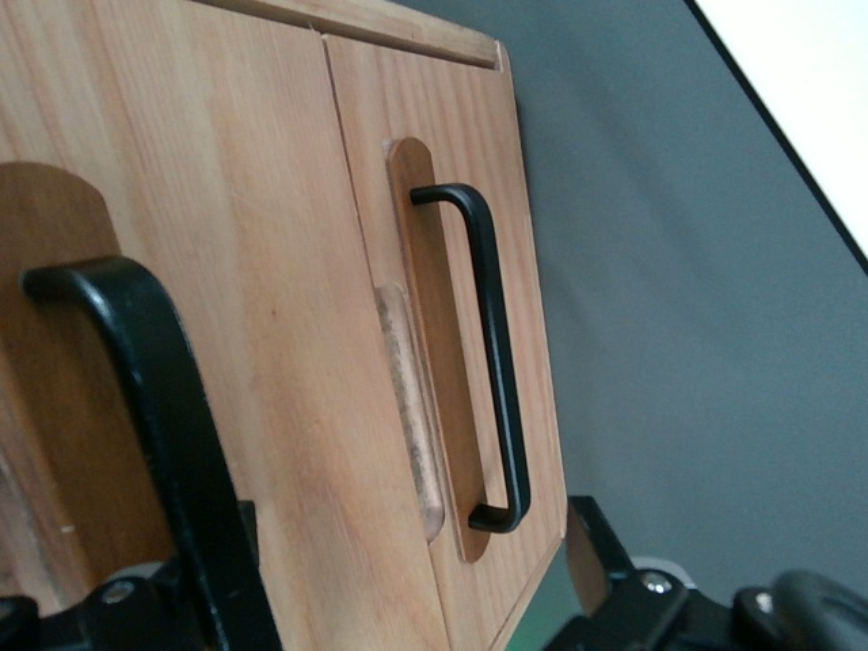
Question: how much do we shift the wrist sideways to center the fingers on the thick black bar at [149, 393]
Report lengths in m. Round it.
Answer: 0.05 metres left

